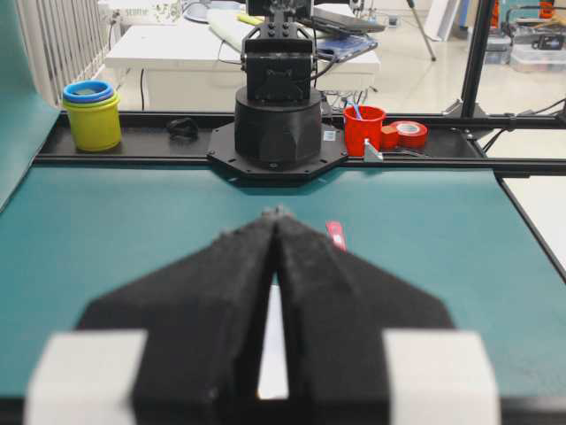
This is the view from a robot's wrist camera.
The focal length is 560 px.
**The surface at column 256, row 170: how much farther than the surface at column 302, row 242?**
approximately 65.7 cm

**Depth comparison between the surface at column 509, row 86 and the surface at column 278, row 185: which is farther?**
the surface at column 509, row 86

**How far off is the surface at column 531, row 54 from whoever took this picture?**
approximately 369.6 cm

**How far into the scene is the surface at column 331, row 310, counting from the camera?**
approximately 6.7 cm

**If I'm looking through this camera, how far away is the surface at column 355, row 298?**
approximately 6.9 cm

